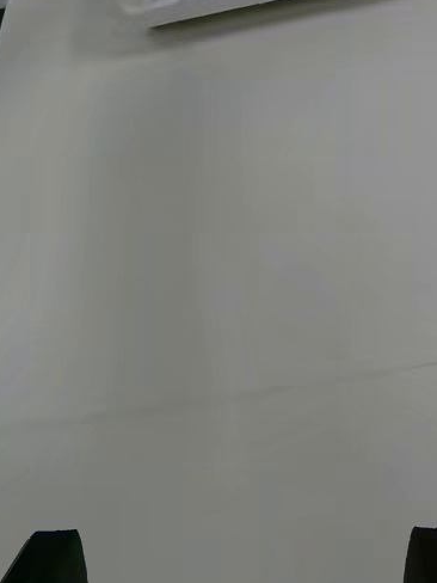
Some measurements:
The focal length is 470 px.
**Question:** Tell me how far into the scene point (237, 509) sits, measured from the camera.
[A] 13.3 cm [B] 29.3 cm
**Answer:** B

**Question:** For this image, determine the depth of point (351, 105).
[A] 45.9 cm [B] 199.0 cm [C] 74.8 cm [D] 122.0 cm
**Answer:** A

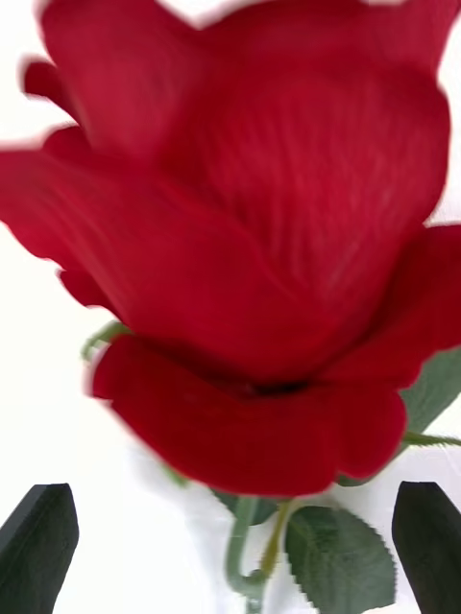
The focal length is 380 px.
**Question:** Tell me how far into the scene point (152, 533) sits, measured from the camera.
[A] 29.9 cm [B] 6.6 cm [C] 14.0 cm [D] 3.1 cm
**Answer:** C

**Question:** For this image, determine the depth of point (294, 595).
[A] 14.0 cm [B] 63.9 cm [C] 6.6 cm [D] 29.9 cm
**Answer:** A

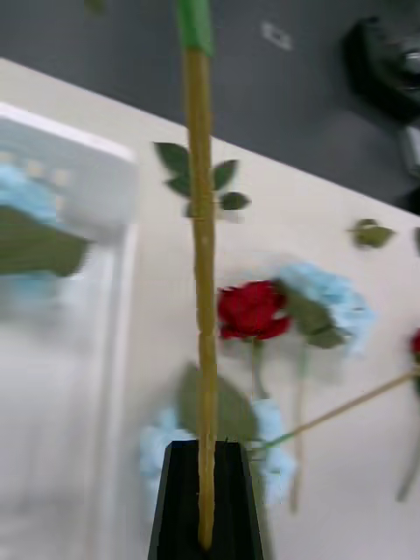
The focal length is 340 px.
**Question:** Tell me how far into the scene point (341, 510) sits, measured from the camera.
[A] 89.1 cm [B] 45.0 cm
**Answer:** B

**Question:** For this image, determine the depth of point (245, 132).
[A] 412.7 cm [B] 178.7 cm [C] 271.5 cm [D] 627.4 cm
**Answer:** B

